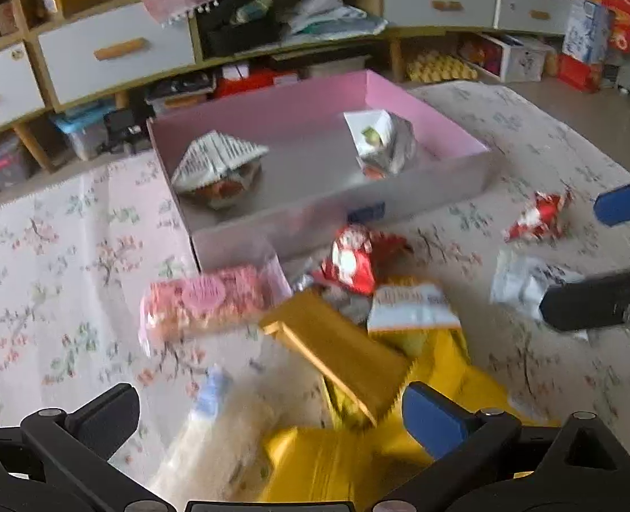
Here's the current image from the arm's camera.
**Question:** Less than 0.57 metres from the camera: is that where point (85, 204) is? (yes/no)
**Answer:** Yes

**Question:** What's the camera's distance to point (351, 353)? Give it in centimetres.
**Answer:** It's 21 centimetres away.

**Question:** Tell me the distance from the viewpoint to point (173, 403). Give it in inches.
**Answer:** 9 inches, roughly.

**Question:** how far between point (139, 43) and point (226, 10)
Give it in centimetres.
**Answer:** Roughly 22 centimetres.

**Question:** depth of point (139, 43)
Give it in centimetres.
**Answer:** It's about 85 centimetres away.

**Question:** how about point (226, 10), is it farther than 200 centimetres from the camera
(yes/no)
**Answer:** No

